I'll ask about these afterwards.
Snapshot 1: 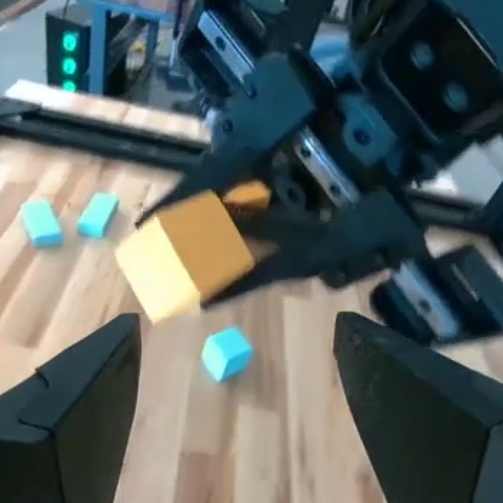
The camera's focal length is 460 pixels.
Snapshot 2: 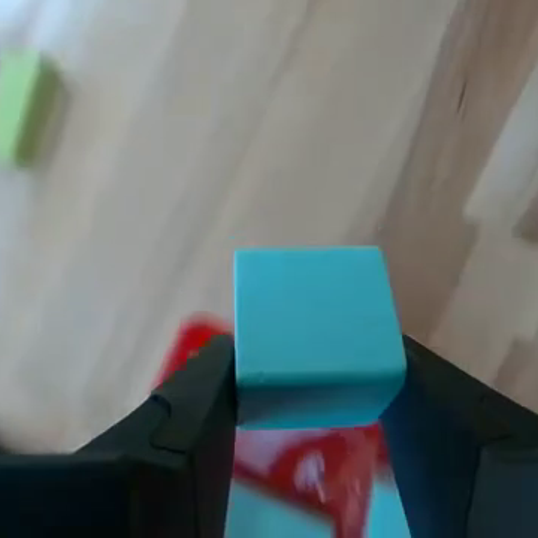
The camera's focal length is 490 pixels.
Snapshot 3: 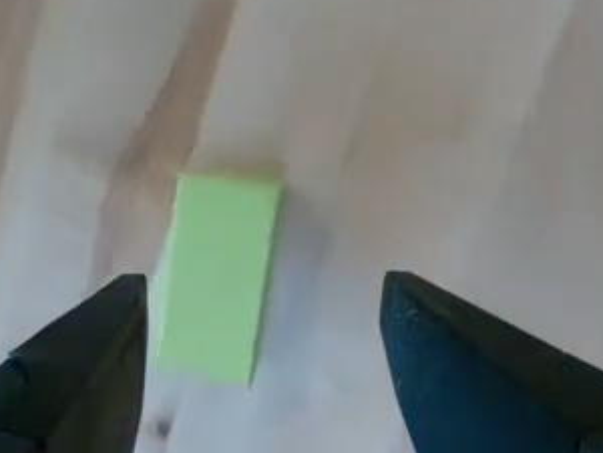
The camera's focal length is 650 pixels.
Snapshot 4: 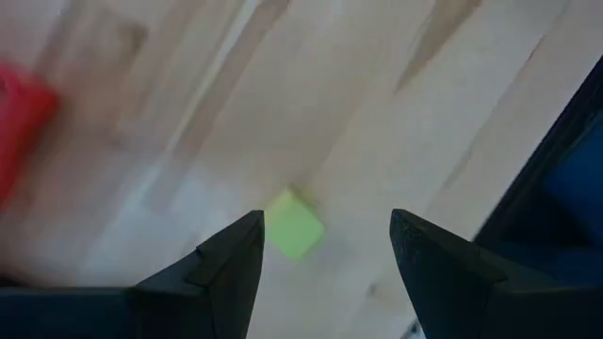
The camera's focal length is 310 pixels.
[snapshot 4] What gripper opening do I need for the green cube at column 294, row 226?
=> It measures about 4.1 cm.
